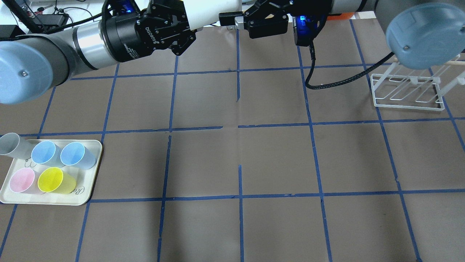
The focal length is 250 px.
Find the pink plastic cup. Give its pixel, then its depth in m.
(23, 180), 0.800 m
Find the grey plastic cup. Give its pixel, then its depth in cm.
(12, 145), 84.1 cm
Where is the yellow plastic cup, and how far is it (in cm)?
(52, 179), 80.7 cm
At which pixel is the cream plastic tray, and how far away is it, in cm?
(56, 173), 79.6 cm
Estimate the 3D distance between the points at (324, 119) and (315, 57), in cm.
26.1
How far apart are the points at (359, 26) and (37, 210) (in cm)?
134.5
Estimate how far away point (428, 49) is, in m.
0.303
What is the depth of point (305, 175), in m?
0.800
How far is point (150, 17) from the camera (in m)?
0.407
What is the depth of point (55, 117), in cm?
94.3
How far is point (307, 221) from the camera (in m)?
0.745
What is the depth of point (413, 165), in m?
0.798
